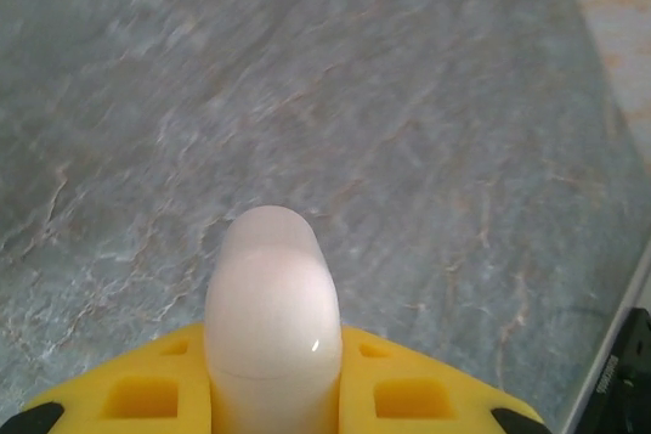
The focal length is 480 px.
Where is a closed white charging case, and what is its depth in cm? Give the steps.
Location: (272, 309)
Edge pixels: (204, 336), (341, 336)
Span in pixels = 341 - 204 = 137 px
Real span ~ 2.1 cm
Distance = focal length * real span / span in pixels = 480 * 2.1 / 137 = 7.4 cm
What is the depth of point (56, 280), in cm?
16.3
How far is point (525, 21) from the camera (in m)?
0.418
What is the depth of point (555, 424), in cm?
32.4
